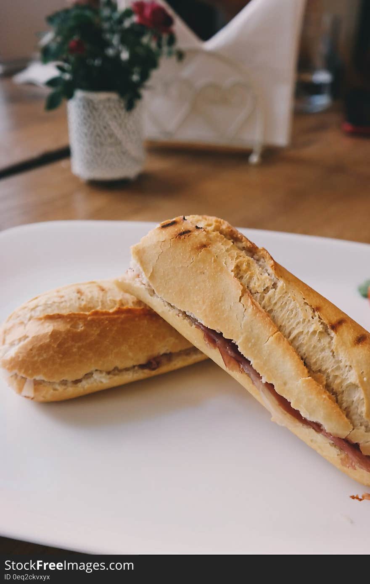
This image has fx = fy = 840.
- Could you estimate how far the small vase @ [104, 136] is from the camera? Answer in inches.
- 32 in
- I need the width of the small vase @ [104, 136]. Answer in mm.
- 74 mm
